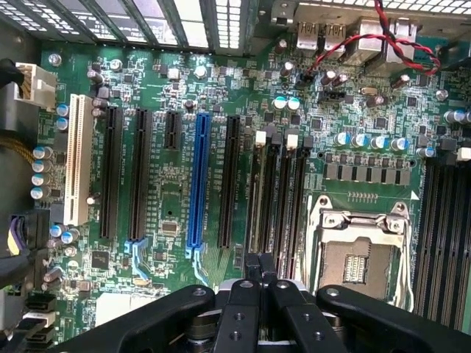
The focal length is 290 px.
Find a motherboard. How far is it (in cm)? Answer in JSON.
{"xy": [193, 162], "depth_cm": 19.3}
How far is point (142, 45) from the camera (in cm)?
19.4
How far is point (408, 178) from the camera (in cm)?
19.9
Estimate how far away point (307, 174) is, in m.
0.204
